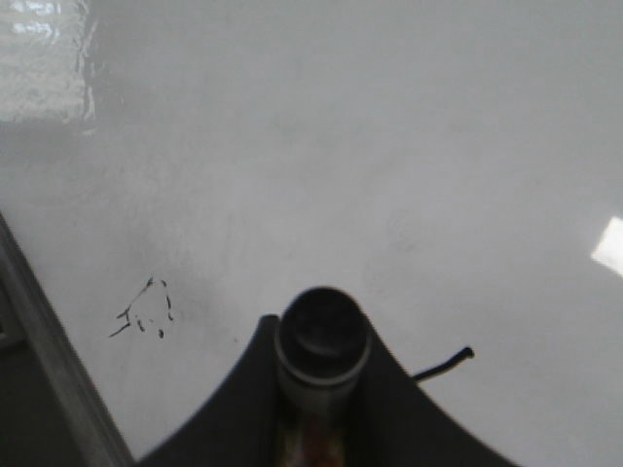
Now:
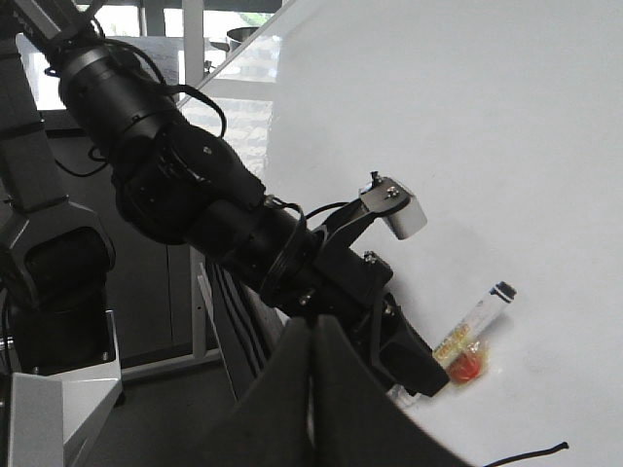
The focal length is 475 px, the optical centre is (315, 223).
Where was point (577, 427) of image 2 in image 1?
[481, 317]
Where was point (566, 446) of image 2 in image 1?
[469, 353]
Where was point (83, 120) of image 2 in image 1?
moved
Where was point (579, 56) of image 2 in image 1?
out of view
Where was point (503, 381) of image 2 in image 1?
[364, 270]
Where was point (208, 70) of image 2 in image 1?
out of view
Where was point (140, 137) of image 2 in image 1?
moved
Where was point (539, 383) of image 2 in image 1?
[417, 262]
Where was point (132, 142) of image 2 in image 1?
moved
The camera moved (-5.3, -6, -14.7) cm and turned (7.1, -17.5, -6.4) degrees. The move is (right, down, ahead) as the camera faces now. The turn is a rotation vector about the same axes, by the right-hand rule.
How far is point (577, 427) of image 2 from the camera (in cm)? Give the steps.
Match in image 1: (481, 317)
Lens distortion: small
Corrected for the turn = (481, 317) rotated by (-7.1, 17.5, 6.4) degrees = (662, 435)
Parallax in x = 662 - 577 = 85 px
Pixels from centre = 662 - 315 = 347 px
Depth = (focal length * move right - pixels from centre * move ahead) / parallax = (475 * (-5.3) - 347 * (-14.7)) / 85 = (-2517.5 - (-5100.9)) / 85 = 2583.4 / 85 = 30.4 cm
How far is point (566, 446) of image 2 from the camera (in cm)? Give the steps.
Match in image 1: (469, 353)
Lens distortion: small
Corrected for the turn = (469, 353) rotated by (-7.1, 17.5, 6.4) degrees = (643, 477)
Parallax in x = 643 - 566 = 77 px
Pixels from centre = 643 - 315 = 328 px
Depth = (focal length * move right - pixels from centre * move ahead) / parallax = (475 * (-5.3) - 328 * (-14.7)) / 77 = (-2517.5 - (-4821.6)) / 77 = 2304.1 / 77 = 29.9 cm
